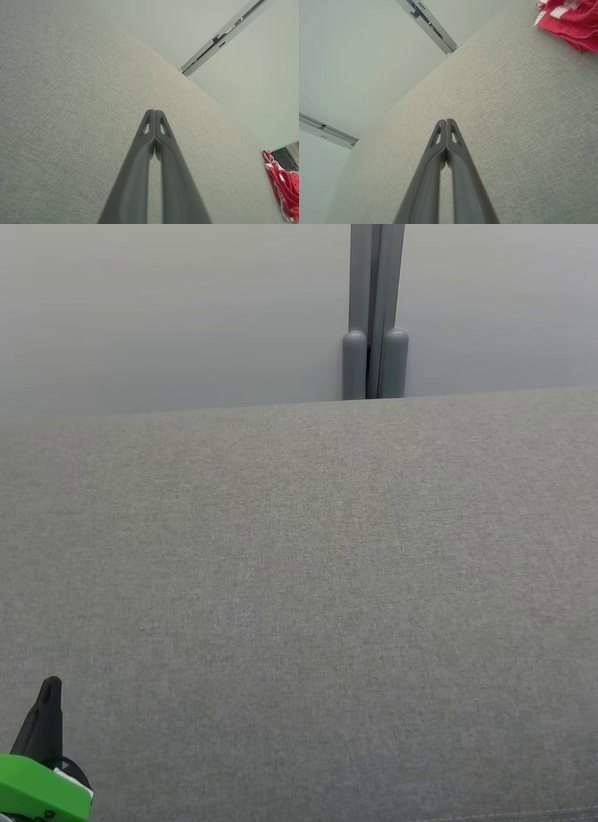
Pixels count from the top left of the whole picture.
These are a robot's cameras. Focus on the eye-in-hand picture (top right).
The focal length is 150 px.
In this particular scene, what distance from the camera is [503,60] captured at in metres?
0.276

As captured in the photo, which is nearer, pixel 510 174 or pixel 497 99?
pixel 510 174

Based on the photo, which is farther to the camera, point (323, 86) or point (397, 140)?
point (323, 86)

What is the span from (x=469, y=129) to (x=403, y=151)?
169 mm

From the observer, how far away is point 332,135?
3.549 feet

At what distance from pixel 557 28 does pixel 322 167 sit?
3.965 feet

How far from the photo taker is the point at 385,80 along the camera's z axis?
0.896 meters

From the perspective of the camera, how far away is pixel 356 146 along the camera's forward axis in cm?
61.8

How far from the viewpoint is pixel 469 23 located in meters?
0.741

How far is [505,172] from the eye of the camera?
18.6 cm

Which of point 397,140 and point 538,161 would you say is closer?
point 538,161

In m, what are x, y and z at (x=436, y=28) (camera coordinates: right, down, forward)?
(-0.059, -0.410, 0.742)

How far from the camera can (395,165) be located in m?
0.327

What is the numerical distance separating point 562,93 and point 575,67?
3.9 cm

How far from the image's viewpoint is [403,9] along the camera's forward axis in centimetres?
67.4

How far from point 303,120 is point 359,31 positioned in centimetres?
78.2

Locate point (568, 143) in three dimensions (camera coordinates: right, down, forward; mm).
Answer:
(123, 32, 161)

